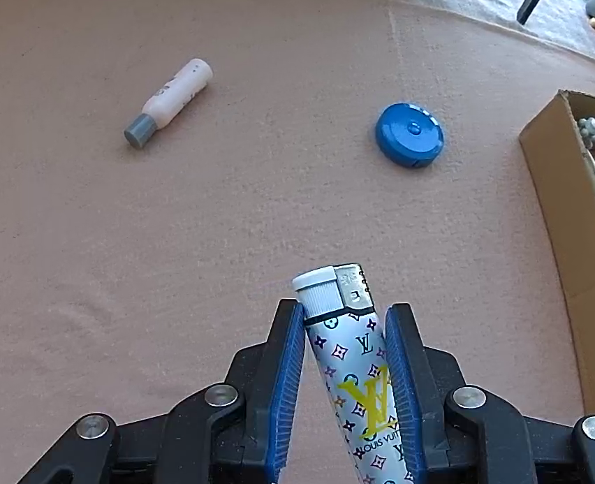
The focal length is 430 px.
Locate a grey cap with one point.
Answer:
(141,130)

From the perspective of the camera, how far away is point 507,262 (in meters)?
0.28

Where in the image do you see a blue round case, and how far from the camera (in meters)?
(410, 133), 0.287 meters

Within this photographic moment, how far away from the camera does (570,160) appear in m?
0.27

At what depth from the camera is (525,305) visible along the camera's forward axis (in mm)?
271

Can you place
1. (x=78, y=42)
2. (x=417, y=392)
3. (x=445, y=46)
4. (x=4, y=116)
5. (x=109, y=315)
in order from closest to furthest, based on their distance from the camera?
(x=417, y=392) → (x=109, y=315) → (x=4, y=116) → (x=78, y=42) → (x=445, y=46)

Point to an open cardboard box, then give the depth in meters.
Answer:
(550, 213), 0.295 meters

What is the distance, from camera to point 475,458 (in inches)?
2.47

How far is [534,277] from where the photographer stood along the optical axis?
0.28 metres

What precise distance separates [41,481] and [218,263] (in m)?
0.19

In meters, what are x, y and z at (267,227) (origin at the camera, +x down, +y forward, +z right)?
(-0.009, 0.255, -0.018)

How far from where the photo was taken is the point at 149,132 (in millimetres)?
251

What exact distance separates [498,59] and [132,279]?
0.38 metres

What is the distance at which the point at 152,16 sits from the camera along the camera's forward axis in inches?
11.75

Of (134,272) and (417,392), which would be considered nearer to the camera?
(417,392)

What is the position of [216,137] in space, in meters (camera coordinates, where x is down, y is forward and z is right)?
(-0.066, 0.270, -0.053)

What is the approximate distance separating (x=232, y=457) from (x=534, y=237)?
29.9cm

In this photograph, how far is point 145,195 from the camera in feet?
0.81

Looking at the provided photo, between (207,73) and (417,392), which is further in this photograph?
(207,73)

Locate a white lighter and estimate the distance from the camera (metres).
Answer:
[360, 387], 0.118 metres

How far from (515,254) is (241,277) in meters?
0.20
